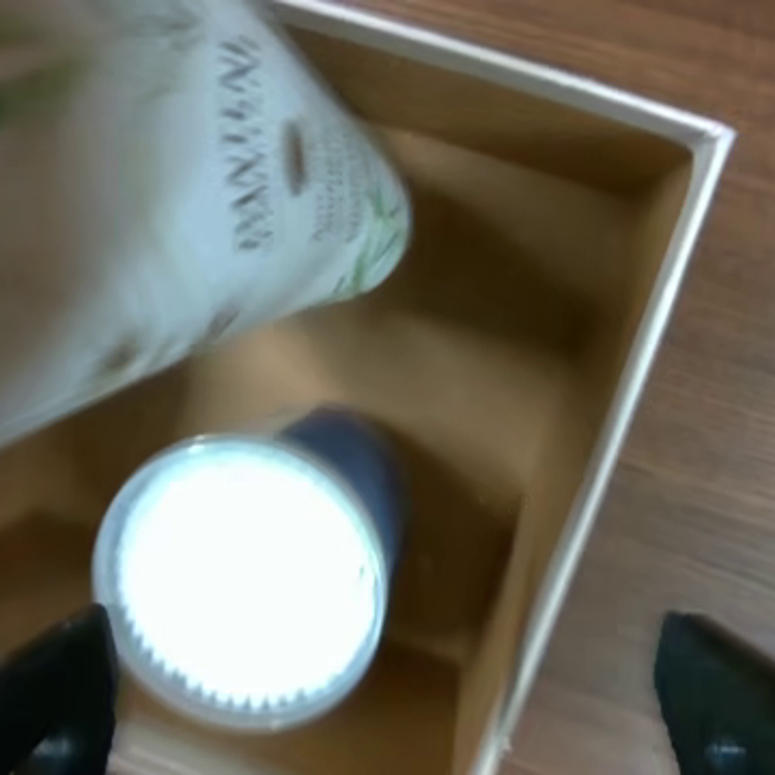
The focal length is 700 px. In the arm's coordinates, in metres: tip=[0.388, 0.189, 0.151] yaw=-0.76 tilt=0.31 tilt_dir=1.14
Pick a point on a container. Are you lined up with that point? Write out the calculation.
Container: at (489, 356)
Spot straight below the gripper: (453, 422)
Gap right in the image ≈ 0.013 m
Gap up in the image ≈ 0.024 m
Image right, in the arm's axes = (cos(yaw), sin(yaw)) = (cos(-0.76), sin(-0.76)) = (0.725, -0.689)
Image up, in the arm's axes = (-sin(yaw), cos(yaw)) = (0.689, 0.725)
Move = gap right × image right + gap up × image up = 0.013 × (0.725, -0.689) + 0.024 × (0.689, 0.725) = (0.026, 0.008) m
New position = tip + move = (0.388, 0.189) + (0.026, 0.008) = (0.414, 0.197) m
Distance to move = √(0.026² + 0.008²) = 0.027 m
Lined up (within 0.02 m)? 0.027 ≥ 0.02, so no
